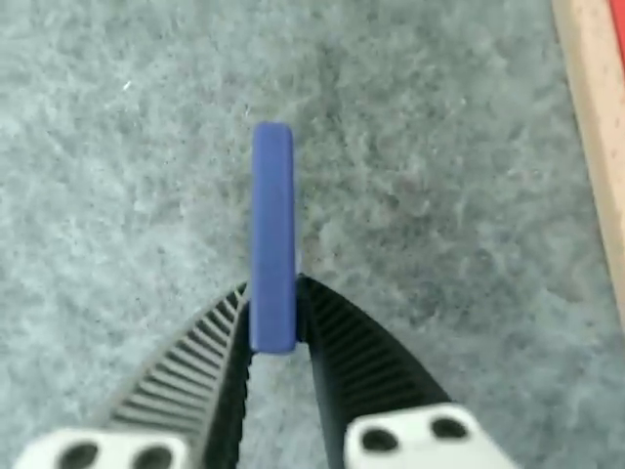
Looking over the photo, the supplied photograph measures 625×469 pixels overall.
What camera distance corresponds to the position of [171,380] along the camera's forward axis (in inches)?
3.43

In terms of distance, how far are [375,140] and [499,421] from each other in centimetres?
9.6

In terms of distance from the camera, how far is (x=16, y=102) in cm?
12.8

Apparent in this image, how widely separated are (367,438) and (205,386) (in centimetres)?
3.2

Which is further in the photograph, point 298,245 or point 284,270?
point 298,245

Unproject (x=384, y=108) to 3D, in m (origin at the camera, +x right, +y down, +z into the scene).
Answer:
(0.022, -0.032, 0.119)

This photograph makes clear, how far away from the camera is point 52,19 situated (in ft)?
0.405

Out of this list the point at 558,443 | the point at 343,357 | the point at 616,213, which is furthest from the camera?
the point at 558,443

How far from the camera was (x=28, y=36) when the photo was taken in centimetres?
12.5

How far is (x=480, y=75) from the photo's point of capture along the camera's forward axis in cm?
11.8

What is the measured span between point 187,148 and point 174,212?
0.062ft

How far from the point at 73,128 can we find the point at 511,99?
0.397 ft

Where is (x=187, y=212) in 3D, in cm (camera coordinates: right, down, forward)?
(-3.3, -0.5, 12.8)

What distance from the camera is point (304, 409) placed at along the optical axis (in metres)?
0.140

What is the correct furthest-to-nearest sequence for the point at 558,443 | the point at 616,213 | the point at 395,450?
1. the point at 558,443
2. the point at 616,213
3. the point at 395,450

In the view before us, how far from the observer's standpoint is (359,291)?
13.0 cm

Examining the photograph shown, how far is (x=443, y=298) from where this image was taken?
0.130 meters

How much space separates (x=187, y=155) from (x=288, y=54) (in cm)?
3.9

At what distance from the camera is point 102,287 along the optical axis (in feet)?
0.440

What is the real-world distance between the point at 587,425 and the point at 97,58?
0.183m

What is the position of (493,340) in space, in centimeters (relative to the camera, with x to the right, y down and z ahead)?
(5.7, 3.3, 13.3)

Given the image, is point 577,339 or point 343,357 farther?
point 577,339

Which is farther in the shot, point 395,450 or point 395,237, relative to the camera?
point 395,237
